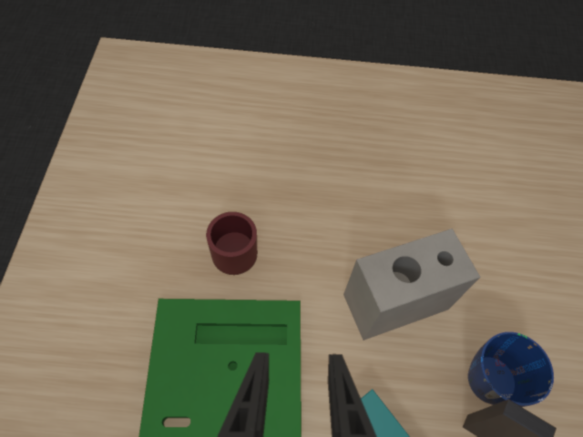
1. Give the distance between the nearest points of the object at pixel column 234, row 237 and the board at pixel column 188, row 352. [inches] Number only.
0.9
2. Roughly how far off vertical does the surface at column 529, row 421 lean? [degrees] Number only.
89
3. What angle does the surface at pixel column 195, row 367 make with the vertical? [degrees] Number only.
90
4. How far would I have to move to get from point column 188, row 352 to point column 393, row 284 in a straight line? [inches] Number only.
6.2
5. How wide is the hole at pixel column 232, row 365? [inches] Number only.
0.3
